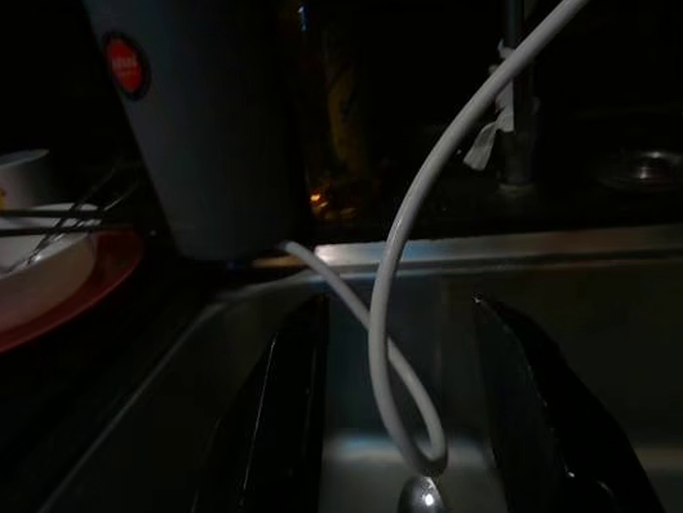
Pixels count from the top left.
The additional distance from the camera to point (x=394, y=492), beyond point (x=154, y=430), is 11.1 cm.
Of point (x=335, y=273) and point (x=164, y=8), the more remote from the camera is point (x=335, y=273).
The photo places point (x=518, y=284) at a depth of 41.5 cm.
Measured in 3D, the distance from point (x=218, y=31) to point (x=518, y=284) is 29.7 cm.
Seen from the camera, point (x=97, y=423) lies at a depth of 32.0 cm.
The vector from point (x=335, y=273) to point (x=154, y=430) has a length of 18.1 cm.
